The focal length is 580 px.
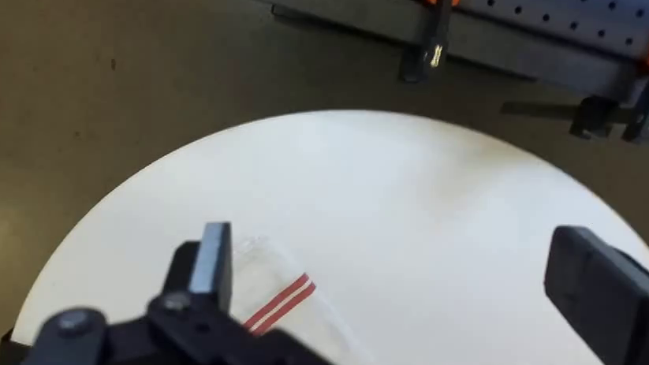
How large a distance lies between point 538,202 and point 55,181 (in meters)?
1.236

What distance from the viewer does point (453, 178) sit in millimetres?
695

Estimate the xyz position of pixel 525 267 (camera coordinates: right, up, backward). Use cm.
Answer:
(23.9, -10.2, -71.4)

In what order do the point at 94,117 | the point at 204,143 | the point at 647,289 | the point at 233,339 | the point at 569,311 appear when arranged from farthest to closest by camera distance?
the point at 94,117, the point at 204,143, the point at 569,311, the point at 647,289, the point at 233,339

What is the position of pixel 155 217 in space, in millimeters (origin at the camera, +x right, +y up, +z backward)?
(-207, -43, -695)

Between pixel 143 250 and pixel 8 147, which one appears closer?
pixel 143 250

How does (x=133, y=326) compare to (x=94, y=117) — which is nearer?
(x=133, y=326)

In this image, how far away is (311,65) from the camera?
1444 mm

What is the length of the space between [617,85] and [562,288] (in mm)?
565

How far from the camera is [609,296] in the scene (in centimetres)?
13.8

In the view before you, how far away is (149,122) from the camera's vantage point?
57.29 inches

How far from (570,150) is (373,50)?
0.548 m

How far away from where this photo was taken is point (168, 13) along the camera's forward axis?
1410 mm

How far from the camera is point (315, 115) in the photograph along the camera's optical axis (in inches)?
26.75

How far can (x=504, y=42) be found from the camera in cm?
64.0

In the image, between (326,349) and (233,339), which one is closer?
(233,339)

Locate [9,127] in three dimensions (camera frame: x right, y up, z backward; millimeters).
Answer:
(-824, 144, -1452)

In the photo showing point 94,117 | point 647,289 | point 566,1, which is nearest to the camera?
point 647,289

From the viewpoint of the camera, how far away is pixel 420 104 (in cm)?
146.7

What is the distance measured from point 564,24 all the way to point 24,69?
4.275 feet

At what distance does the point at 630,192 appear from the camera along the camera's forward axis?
4.924 ft

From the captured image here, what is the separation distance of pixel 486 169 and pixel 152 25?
102.0 cm

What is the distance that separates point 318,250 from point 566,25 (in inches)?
14.36
